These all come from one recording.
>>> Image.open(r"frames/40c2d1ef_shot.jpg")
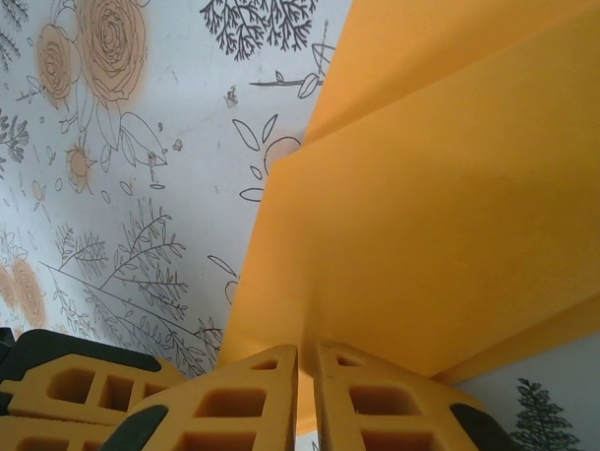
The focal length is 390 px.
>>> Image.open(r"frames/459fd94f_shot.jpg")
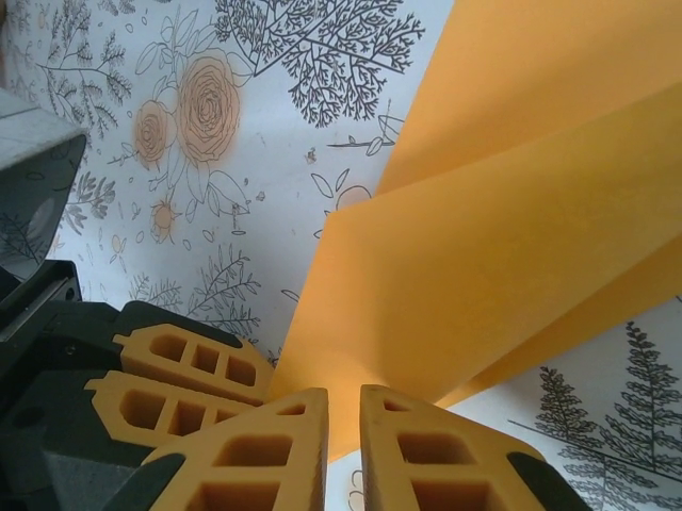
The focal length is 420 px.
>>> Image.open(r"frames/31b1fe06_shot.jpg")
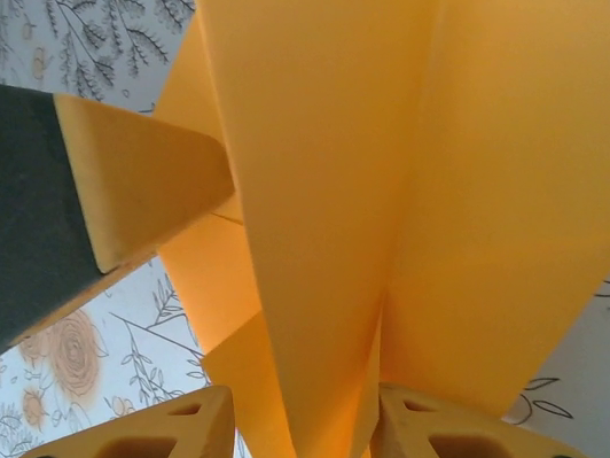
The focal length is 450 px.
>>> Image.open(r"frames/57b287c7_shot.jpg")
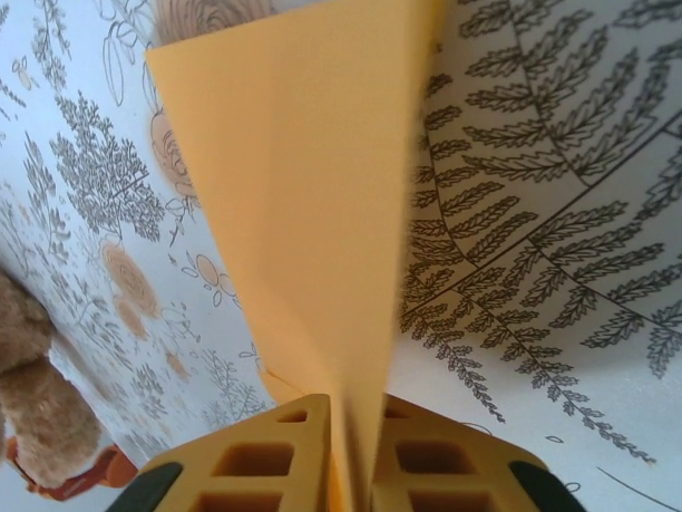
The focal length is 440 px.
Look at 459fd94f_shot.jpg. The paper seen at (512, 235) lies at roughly 2.9 in from the camera.
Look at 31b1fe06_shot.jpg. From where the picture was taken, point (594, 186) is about 3.3 in away.
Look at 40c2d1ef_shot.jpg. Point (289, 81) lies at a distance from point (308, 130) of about 0.5 in.
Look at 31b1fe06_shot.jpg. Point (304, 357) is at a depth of 3.4 in.
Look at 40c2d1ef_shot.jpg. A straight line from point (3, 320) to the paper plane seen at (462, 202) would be 12.7 in long.
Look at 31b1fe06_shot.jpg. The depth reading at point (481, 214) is 3.7 in.
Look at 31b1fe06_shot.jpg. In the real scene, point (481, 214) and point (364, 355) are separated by 1.5 in, point to point.
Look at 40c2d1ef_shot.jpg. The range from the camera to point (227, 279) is 4.3 in.
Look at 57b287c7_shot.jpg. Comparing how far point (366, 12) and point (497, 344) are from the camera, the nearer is point (366, 12).
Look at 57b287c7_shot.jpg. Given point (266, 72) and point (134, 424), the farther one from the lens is point (134, 424).
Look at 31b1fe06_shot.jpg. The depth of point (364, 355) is 3.8 in.
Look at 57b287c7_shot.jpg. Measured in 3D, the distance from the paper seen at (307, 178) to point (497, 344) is 2.0 in.
